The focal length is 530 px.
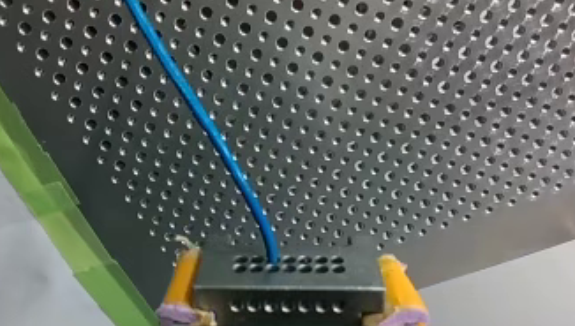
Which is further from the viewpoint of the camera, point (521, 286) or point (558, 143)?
point (521, 286)

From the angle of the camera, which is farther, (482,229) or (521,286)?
(521,286)

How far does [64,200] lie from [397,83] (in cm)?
28.9

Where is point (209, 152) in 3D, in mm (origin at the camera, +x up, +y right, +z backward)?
(8, -63, -429)

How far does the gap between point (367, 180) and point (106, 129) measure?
0.710 feet

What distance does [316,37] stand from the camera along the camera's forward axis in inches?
15.27

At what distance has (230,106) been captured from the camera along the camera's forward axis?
1.348ft

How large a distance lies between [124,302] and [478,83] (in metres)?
0.373

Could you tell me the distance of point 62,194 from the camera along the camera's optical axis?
44.4cm

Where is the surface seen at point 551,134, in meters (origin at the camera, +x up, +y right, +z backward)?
(0.023, 0.214, -0.437)

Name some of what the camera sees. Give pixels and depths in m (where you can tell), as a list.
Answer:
- perforated bench (438,99): 0.417 m
- blue cable (198,115)
- connector (286,284)

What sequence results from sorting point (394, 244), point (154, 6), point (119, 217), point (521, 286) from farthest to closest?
point (521, 286) → point (394, 244) → point (119, 217) → point (154, 6)

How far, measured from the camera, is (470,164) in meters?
0.447

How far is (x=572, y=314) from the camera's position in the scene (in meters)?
0.546

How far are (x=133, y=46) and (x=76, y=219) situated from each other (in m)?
0.165

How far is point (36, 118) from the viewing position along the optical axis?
0.408 metres

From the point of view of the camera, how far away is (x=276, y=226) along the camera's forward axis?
0.476m

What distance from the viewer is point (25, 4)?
0.367 metres
